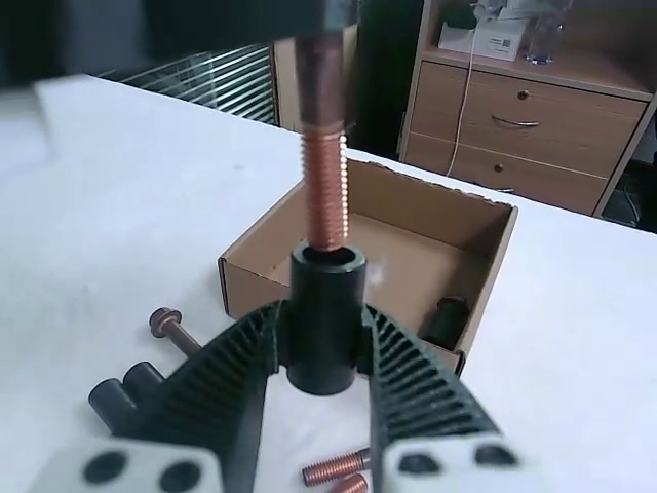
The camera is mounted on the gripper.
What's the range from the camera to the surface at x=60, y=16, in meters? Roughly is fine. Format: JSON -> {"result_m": 0.06}
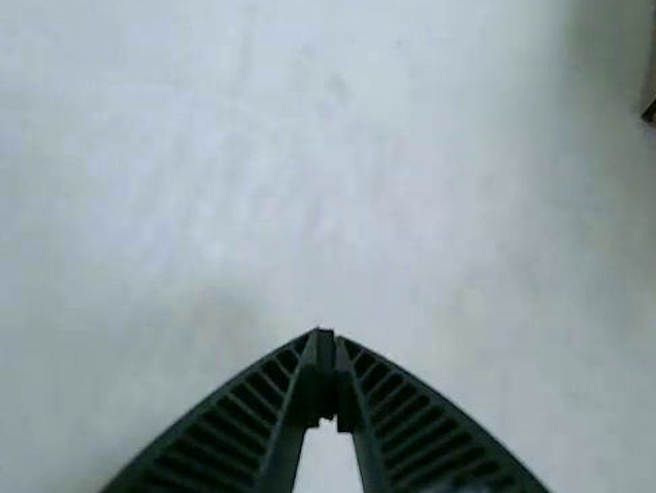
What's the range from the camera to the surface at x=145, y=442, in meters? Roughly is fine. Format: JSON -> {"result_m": 0.16}
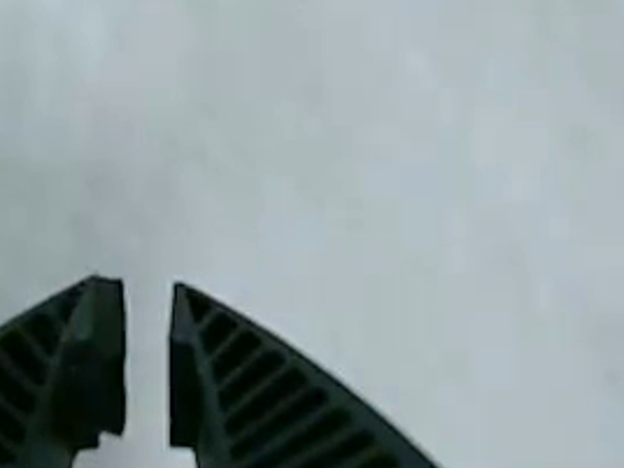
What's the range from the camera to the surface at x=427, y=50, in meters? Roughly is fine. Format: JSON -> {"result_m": 0.14}
